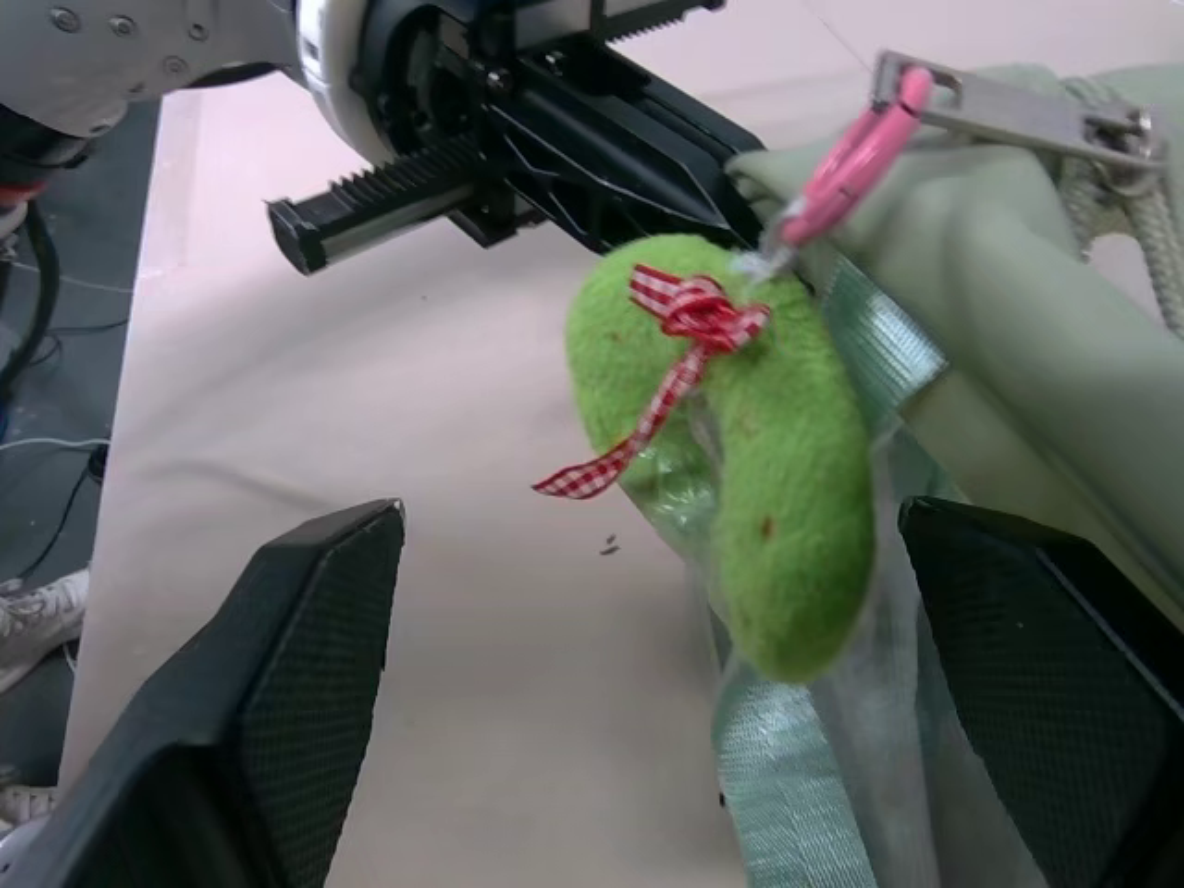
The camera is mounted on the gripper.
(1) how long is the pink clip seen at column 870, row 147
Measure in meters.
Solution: It's 0.026 meters long.
